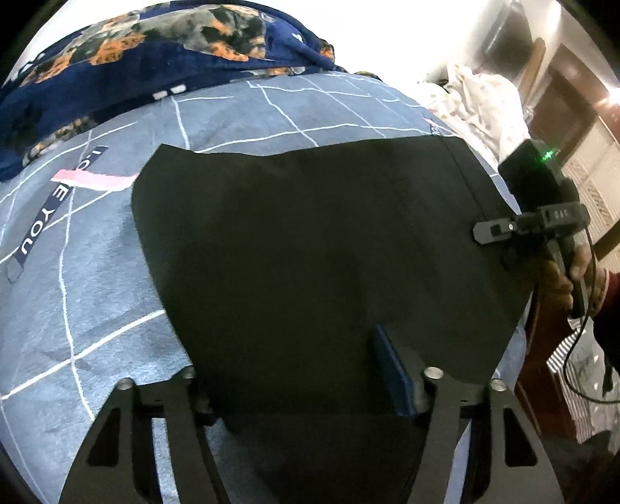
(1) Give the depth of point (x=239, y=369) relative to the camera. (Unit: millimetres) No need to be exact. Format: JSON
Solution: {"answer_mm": 99}
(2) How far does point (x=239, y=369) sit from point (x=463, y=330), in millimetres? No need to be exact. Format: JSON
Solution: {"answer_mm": 140}
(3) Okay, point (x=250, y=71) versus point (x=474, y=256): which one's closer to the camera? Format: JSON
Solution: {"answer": "point (x=474, y=256)"}
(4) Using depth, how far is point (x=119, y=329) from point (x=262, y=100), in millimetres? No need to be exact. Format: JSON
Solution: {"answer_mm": 299}
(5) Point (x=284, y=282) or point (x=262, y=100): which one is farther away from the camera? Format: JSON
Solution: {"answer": "point (x=262, y=100)"}
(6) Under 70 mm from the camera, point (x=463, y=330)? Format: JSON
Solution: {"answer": false}
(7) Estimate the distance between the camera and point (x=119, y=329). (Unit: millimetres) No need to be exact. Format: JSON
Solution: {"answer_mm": 97}
